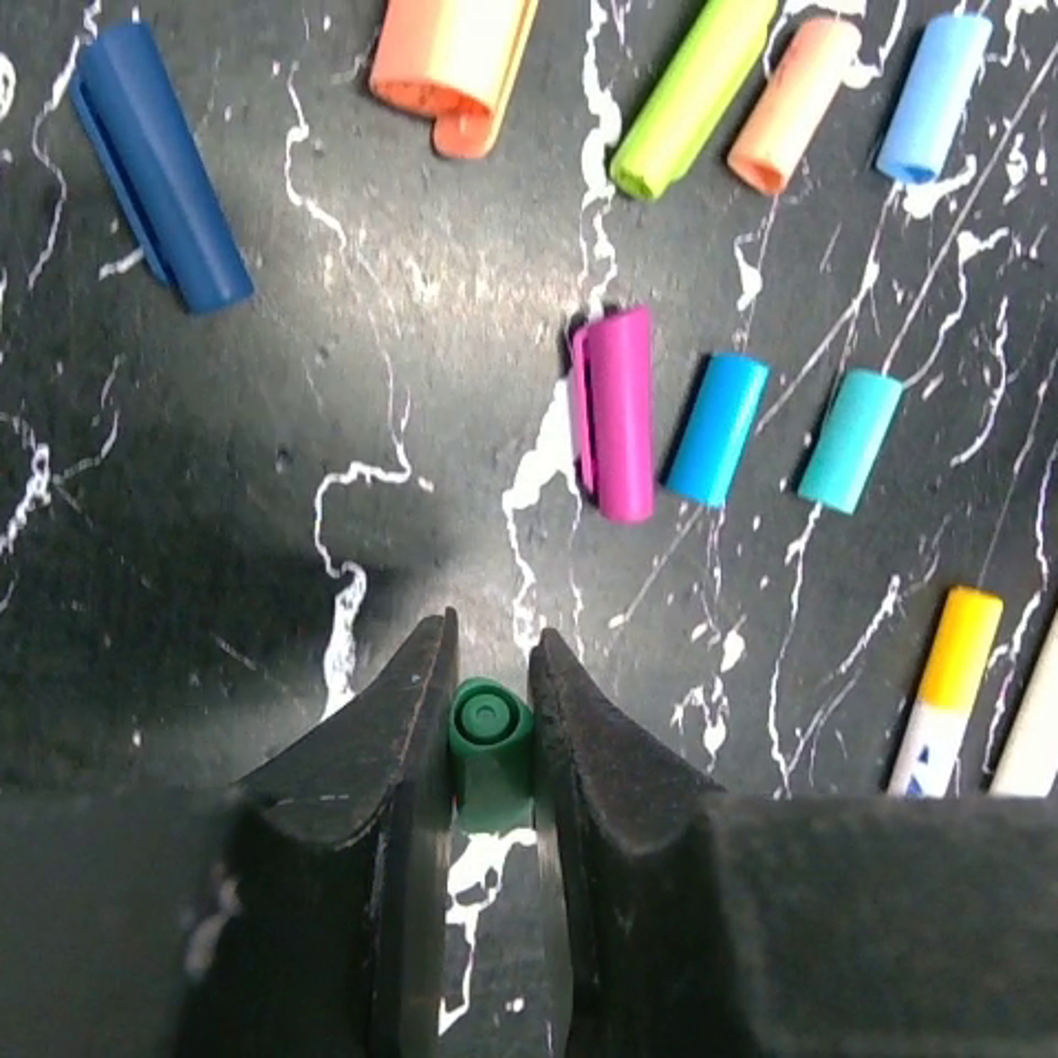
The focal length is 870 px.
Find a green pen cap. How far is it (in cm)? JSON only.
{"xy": [492, 726], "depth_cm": 12.2}
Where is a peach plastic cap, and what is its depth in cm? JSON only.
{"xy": [801, 89], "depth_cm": 16.2}
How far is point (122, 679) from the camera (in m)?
0.159
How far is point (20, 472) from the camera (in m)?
0.144
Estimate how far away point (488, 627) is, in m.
0.180
